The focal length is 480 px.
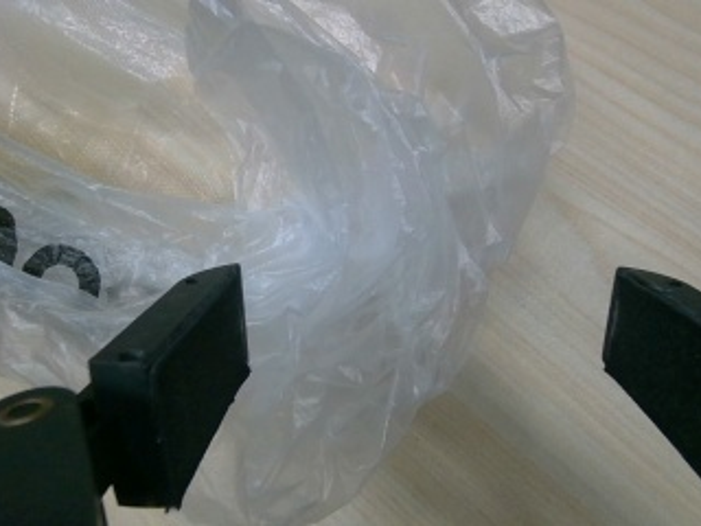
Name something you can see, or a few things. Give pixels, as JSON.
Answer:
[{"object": "crumpled clear plastic bag", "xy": [360, 220]}]

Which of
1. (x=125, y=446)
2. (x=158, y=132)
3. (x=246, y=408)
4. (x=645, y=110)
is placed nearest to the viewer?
(x=125, y=446)

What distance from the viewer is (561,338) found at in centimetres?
14.0

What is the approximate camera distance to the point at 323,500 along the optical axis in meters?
0.13

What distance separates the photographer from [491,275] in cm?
14.6

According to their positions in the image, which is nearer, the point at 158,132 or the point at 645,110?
the point at 645,110

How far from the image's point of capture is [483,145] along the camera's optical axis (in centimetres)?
15.6

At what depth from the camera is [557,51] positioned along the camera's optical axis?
162mm

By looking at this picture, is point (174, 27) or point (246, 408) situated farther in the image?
point (174, 27)

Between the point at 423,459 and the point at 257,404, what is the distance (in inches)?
1.99

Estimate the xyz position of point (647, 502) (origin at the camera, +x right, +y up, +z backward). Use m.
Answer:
(0.082, -0.067, -0.126)

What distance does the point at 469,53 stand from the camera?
0.542 ft

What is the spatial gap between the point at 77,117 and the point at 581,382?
199 millimetres

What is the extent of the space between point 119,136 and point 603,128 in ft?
0.56

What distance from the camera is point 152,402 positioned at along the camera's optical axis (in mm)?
64

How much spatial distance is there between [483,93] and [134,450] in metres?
0.15

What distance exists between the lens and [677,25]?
6.26 inches

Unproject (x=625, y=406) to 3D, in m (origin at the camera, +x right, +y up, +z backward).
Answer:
(0.080, -0.042, -0.132)
